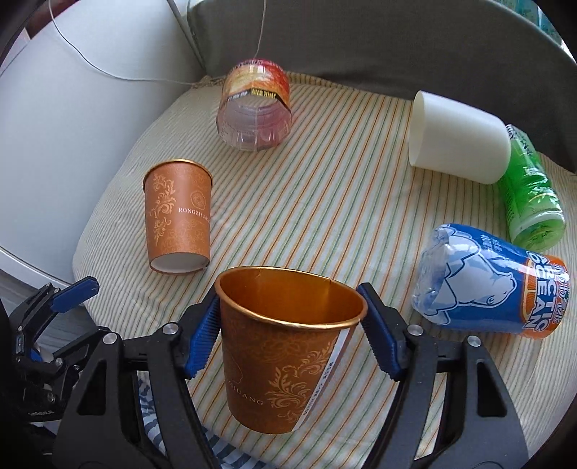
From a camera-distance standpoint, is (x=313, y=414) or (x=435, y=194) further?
(x=435, y=194)

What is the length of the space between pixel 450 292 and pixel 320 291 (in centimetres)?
7.1

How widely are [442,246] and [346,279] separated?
75 mm

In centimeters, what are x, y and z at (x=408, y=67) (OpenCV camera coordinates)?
(17.2, -23.3, 22.5)

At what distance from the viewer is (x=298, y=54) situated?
288 mm

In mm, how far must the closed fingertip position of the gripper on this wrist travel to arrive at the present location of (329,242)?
60

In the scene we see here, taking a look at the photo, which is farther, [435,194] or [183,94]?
[183,94]

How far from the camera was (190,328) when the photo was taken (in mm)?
74

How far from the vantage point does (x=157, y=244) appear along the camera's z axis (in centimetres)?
14.3

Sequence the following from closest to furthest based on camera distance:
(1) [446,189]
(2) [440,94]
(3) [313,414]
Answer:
(3) [313,414], (1) [446,189], (2) [440,94]

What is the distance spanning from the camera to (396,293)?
144 millimetres

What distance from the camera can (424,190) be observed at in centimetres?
17.6

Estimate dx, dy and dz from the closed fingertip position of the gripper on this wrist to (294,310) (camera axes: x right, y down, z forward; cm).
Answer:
(0.1, 0.9, -1.0)

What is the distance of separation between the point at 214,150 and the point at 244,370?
25.8 cm

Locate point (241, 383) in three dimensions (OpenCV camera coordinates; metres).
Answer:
(-0.021, 0.066, 0.077)

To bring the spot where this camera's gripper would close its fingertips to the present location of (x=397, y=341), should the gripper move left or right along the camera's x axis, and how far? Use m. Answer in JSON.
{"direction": "right", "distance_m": 0.038}

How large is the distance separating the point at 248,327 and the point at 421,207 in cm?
17.2

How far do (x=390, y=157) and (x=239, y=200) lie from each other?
15.9cm

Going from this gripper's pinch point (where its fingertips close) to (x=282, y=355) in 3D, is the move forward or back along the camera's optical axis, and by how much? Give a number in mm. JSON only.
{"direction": "back", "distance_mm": 61}

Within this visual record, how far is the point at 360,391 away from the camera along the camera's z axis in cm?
11.7

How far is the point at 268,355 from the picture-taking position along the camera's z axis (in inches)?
2.70

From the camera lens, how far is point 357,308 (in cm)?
9.2

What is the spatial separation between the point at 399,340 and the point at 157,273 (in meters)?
0.220

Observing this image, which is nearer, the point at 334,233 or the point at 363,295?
the point at 363,295

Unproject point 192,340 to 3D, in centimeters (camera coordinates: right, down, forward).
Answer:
(-3.6, 4.1, 6.8)

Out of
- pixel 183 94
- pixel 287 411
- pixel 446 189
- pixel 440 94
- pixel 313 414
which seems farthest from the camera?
pixel 183 94

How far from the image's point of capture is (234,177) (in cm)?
23.2
